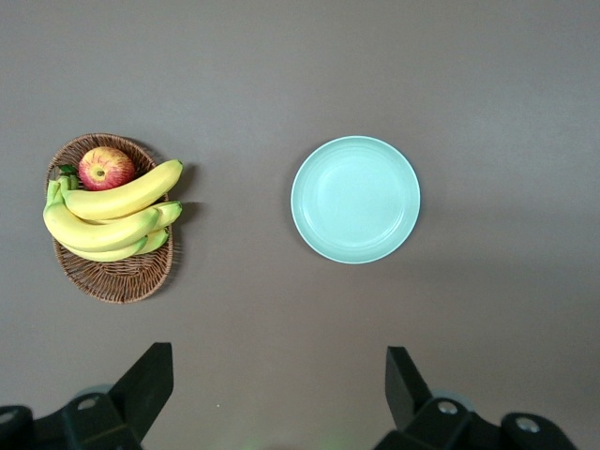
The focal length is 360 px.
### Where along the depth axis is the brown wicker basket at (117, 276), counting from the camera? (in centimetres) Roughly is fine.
63 cm

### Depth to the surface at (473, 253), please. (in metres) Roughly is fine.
0.59 m

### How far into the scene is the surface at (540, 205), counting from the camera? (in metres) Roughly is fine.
0.57 m

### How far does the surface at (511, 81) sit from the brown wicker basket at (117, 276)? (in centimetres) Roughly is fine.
71 cm

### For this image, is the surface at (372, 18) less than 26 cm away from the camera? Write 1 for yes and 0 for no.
0

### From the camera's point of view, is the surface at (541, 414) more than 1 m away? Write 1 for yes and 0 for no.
0

